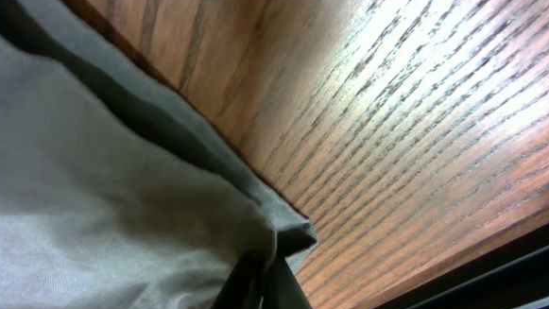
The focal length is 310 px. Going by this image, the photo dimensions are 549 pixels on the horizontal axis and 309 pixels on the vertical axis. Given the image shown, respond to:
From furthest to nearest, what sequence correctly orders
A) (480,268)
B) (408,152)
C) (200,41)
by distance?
(480,268) > (408,152) > (200,41)

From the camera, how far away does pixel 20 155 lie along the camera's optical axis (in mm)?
75

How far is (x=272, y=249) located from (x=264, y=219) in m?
0.011

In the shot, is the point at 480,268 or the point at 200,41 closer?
the point at 200,41

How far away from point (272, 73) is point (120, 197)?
0.186 feet

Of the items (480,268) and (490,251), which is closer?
(490,251)

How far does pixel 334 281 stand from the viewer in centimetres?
13.0

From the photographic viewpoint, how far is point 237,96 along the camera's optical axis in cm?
6.9

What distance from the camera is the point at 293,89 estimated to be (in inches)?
2.69

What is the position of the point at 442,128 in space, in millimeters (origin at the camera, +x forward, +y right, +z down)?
(76, 41, -6)

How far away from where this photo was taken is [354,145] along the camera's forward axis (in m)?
0.080

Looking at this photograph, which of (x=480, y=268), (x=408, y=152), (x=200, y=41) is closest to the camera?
(x=200, y=41)

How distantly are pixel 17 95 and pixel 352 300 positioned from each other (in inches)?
5.77

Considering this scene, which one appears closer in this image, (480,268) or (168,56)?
(168,56)

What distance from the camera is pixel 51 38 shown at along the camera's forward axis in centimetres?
5.9

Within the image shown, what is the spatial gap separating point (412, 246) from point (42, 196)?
121 millimetres

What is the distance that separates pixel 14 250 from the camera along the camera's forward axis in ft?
0.331

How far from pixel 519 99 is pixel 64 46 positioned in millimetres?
99

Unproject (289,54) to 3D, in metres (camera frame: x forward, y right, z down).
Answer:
(0.063, 0.003, -0.020)

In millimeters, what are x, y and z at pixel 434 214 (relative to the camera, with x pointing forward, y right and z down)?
(100, 51, 19)

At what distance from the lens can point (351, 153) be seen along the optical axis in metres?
0.081

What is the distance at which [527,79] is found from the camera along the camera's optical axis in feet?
0.224

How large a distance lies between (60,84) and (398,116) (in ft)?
0.250
